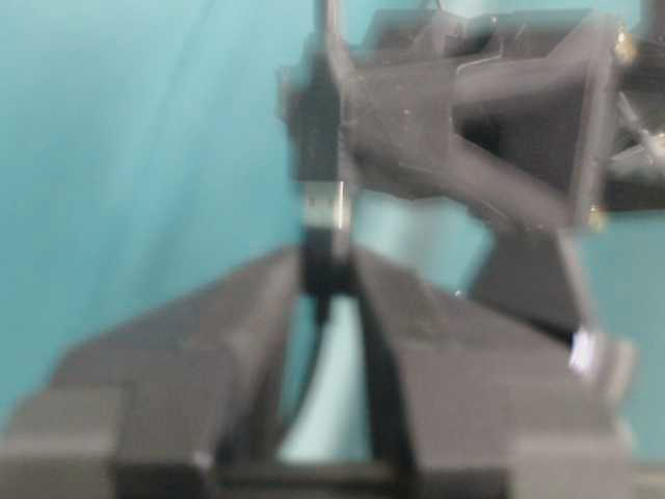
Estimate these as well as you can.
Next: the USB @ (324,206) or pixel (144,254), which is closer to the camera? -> the USB @ (324,206)
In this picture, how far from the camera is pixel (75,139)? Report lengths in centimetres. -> about 28.5 centimeters
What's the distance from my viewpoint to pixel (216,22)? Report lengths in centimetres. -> about 33.1 centimeters
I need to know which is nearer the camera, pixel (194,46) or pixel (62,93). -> pixel (62,93)
